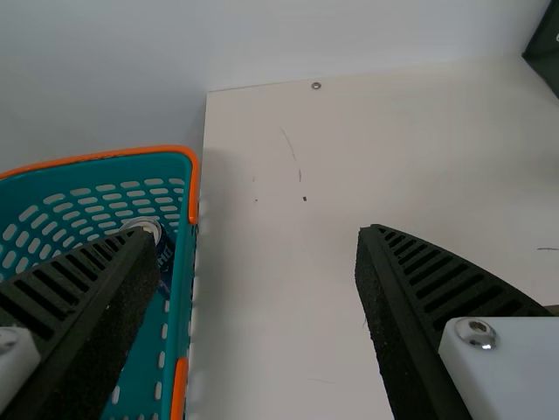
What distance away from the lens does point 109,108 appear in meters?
0.545

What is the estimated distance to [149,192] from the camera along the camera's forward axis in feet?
1.536

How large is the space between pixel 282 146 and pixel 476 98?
27.9 cm

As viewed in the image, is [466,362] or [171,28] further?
[171,28]

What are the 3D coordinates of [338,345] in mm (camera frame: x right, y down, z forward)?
(54, 129, 312)

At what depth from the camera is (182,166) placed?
16.13 inches

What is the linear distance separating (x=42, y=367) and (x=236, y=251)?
312 mm

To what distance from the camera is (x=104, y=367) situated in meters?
0.080

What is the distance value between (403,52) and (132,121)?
0.443m

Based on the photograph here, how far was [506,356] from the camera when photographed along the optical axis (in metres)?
0.062

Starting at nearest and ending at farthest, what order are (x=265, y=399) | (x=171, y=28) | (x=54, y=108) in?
(x=265, y=399)
(x=171, y=28)
(x=54, y=108)

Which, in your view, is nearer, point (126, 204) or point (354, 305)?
point (354, 305)

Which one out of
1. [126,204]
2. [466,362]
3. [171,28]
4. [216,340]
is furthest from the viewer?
[126,204]

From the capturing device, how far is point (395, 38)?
18.93 inches

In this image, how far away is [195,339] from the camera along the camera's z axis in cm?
32.8

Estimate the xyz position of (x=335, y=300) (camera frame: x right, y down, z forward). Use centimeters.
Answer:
(5.5, 9.4, 33.6)

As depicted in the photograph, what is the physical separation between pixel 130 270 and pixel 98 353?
24 millimetres

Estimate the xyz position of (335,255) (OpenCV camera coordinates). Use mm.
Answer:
(60, 53, 362)

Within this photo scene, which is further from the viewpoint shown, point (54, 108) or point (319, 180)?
point (54, 108)

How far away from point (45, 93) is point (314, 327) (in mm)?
521

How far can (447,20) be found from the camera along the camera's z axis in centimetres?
46.4

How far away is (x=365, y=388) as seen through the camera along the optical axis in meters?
0.291

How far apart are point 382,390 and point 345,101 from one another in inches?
14.49
